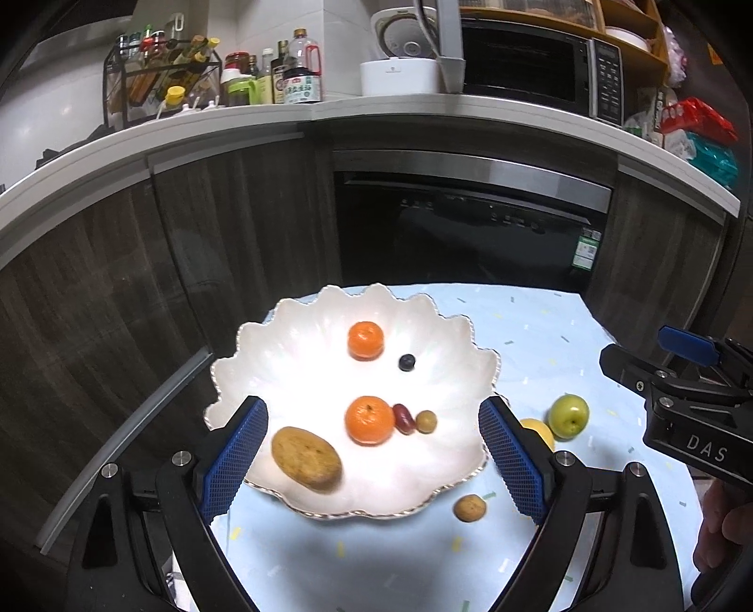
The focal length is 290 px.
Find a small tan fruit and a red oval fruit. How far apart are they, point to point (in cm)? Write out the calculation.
Small tan fruit: at (426, 421), depth ≈ 26.1 cm
Red oval fruit: at (403, 418), depth ≈ 26.7 cm
Difference across the image ≈ 2.2 cm
Depth difference = 26.7 - 26.1 = 0.6 cm
Distance = sqrt(difference across the image^2 + depth difference^2) = sqrt(2.2^2 + 0.6^2) = 2.3 cm
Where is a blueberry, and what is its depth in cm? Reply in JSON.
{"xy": [406, 361], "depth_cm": 33.3}
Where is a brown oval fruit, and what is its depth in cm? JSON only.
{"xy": [306, 458], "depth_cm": 21.0}
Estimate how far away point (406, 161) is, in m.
0.509
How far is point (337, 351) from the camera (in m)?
0.359
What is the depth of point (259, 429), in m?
0.098
